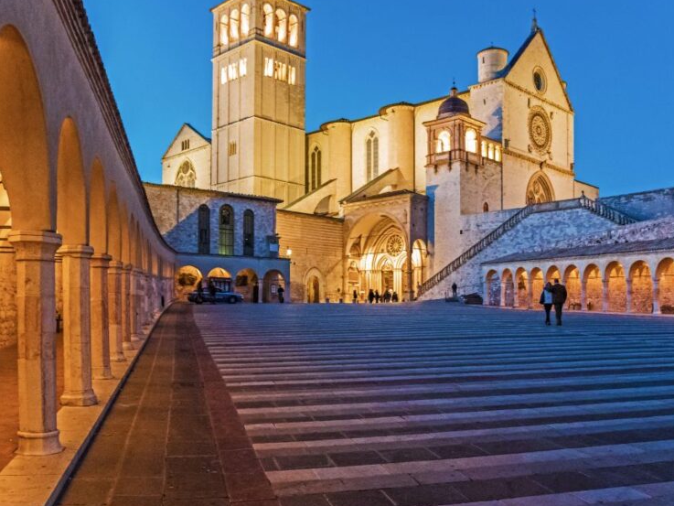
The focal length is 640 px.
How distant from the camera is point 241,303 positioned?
43.6 meters

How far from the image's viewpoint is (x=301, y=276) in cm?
4959

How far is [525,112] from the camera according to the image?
165 feet

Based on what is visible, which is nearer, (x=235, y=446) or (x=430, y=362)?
(x=235, y=446)

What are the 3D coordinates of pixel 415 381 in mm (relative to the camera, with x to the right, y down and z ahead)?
(1133, 1841, 9194)

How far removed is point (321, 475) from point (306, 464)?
1.06ft

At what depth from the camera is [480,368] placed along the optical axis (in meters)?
10.4

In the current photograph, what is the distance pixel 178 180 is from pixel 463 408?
63.2m

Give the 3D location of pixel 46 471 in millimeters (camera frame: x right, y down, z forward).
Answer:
(-2189, 1648, 4934)

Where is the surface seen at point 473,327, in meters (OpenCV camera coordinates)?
(4.23, 2.30, 19.77)

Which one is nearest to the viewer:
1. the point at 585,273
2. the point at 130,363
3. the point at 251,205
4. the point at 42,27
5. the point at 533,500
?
the point at 533,500

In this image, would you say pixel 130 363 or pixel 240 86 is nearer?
pixel 130 363

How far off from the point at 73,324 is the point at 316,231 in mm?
43669

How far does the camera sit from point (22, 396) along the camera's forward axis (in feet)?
18.3

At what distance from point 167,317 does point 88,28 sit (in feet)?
63.3

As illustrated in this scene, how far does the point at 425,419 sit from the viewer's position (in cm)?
672

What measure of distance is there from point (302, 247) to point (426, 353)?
37.9m

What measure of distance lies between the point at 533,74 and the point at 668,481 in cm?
5119

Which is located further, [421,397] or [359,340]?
[359,340]

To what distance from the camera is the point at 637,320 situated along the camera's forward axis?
23.4m

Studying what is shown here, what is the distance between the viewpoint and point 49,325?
570cm

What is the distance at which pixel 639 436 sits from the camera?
5807 mm

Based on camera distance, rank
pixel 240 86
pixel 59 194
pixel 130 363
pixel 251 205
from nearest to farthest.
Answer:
pixel 59 194, pixel 130 363, pixel 251 205, pixel 240 86
